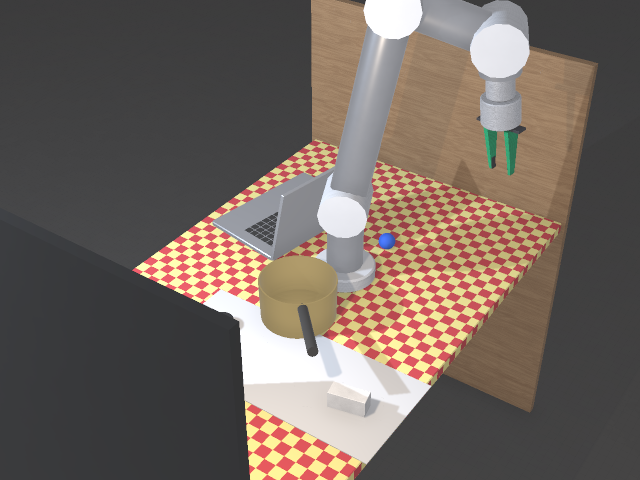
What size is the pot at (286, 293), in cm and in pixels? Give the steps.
Physical span ≈ 18.8 cm
Opposite edges: (258, 278), (335, 318)
Span in the image = √((335 - 258)² + (318 - 278)²) = 87 px
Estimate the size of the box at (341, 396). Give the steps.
Physical span ≈ 8.4 cm
Opposite edges: (327, 392), (369, 405)
Span in the image = √((369 - 327)² + (405 - 392)²) = 44 px
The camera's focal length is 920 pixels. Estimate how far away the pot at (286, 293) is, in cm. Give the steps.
Depth = focal length · physical span / span in the image = 920 · 18.8 / 87 = 198.8 cm
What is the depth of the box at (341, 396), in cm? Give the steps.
Depth = focal length · physical span / span in the image = 920 · 8.4 / 44 = 175.6 cm
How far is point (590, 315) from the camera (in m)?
3.04
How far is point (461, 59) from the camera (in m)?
2.24
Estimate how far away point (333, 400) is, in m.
1.78
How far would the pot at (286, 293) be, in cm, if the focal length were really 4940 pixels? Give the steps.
Depth = focal length · physical span / span in the image = 4940 · 18.8 / 87 = 1067.5 cm
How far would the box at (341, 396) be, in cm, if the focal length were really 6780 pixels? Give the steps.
Depth = focal length · physical span / span in the image = 6780 · 8.4 / 44 = 1294.4 cm
